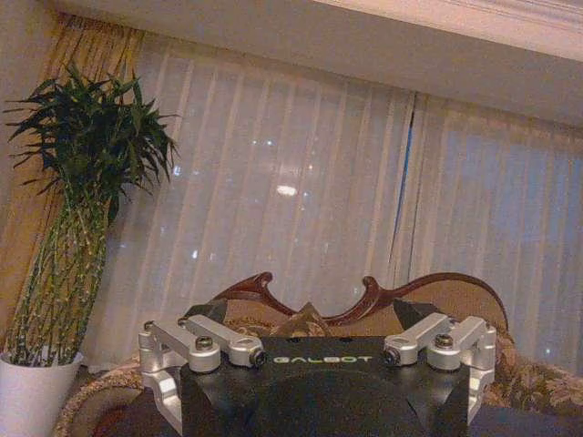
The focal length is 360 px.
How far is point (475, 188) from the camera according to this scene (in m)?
2.743

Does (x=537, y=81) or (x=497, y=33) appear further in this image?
(x=537, y=81)

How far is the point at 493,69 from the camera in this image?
2.086 m

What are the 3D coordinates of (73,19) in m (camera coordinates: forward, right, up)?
(2.457, -1.512, 1.405)

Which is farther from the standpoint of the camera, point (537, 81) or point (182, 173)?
point (182, 173)

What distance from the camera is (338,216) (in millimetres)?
2614

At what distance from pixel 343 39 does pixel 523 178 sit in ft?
5.930

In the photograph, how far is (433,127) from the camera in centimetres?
276.4

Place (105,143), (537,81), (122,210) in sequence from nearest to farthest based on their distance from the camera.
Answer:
(105,143) < (537,81) < (122,210)

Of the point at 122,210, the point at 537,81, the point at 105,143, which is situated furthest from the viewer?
the point at 122,210

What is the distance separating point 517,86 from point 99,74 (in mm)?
2714

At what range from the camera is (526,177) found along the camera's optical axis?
2788 mm

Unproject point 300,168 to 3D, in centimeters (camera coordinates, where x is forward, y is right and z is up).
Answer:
(261.9, 5.3, 39.5)

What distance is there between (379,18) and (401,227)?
4.651 ft

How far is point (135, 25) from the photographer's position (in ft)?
7.890

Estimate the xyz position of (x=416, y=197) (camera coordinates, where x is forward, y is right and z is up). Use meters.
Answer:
(2.702, 0.933, 0.196)

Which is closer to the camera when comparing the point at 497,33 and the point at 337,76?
the point at 497,33

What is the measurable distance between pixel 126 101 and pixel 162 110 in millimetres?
249

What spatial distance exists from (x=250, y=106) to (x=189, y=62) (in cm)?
56.2

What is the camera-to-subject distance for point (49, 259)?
1.717 m

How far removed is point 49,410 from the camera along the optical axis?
1.645 metres

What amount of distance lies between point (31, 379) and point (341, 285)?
1.828m

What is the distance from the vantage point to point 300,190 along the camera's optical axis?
2607mm
